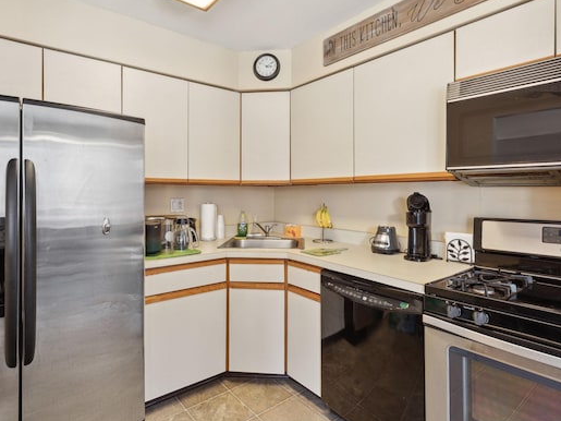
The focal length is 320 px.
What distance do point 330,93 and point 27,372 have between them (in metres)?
2.21

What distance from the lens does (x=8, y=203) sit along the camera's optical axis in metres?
1.12

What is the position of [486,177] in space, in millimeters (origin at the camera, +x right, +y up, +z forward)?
(989, 161, 1618)

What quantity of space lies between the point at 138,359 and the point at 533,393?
1.62 meters

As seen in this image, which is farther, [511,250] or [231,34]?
[231,34]

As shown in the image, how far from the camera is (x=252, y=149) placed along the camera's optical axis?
251 cm

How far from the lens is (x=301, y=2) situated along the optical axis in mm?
1901

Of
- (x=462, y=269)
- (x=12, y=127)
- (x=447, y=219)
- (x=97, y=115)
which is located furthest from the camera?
(x=447, y=219)

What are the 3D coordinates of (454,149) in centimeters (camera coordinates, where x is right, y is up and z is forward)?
(80, 28, 154)

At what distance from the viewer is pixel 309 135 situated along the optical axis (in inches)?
92.5

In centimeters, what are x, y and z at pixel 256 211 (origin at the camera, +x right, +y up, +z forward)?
(-23, 0, 294)

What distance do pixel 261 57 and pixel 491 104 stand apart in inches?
64.7

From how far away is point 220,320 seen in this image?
2061 millimetres

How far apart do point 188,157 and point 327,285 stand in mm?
1288

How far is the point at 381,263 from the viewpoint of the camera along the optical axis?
1.75 meters

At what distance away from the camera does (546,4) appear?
1.39m

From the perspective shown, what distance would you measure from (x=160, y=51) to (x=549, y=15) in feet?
6.70

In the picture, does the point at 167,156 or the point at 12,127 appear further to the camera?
the point at 167,156

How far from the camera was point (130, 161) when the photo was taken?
1.50 meters

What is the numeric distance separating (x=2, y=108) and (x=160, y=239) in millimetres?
1017

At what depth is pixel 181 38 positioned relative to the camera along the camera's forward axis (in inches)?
86.1

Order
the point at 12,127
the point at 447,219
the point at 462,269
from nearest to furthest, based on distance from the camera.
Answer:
1. the point at 12,127
2. the point at 462,269
3. the point at 447,219
